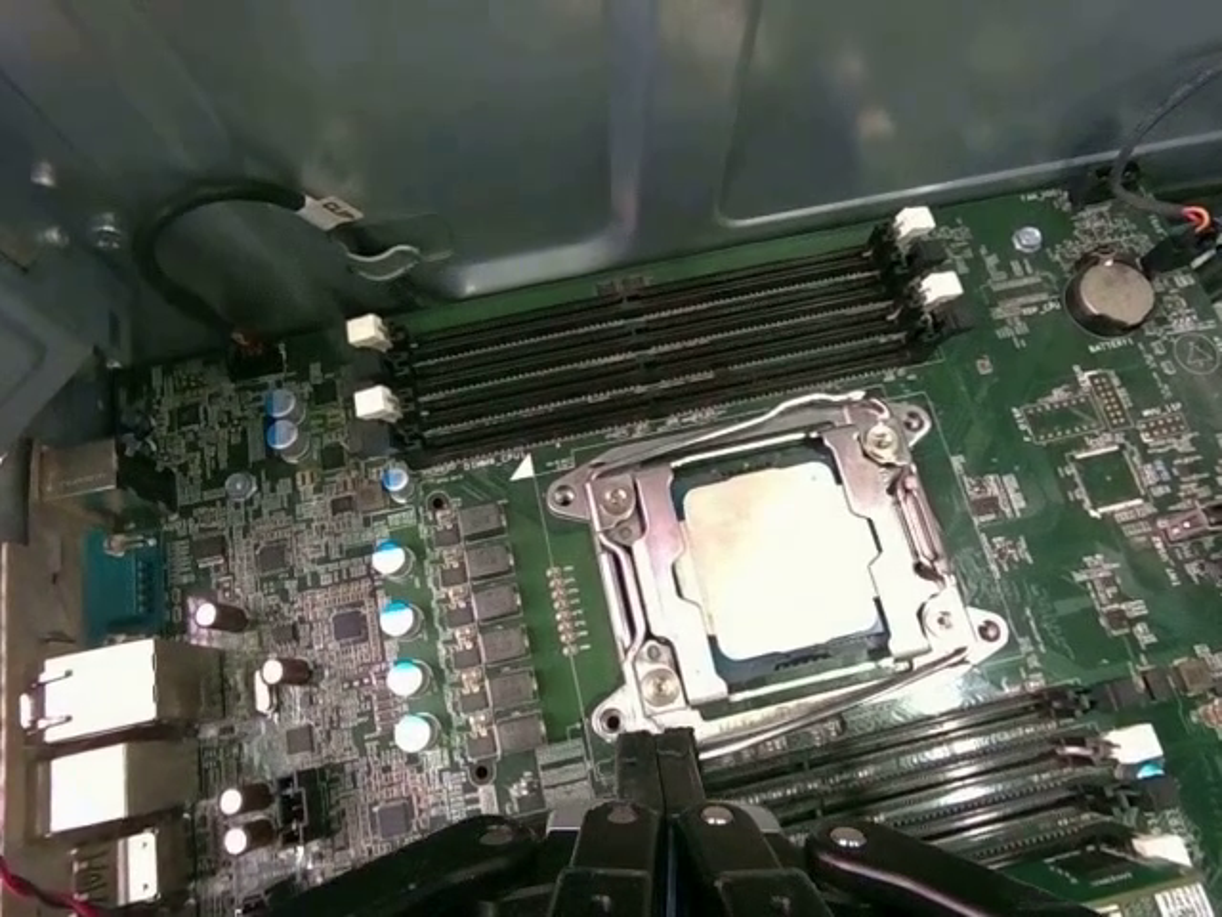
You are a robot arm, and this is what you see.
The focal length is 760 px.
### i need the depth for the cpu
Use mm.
approx. 185 millimetres

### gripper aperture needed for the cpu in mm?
approx. 47 millimetres

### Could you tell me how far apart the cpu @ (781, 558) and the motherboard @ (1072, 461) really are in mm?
approx. 86 millimetres

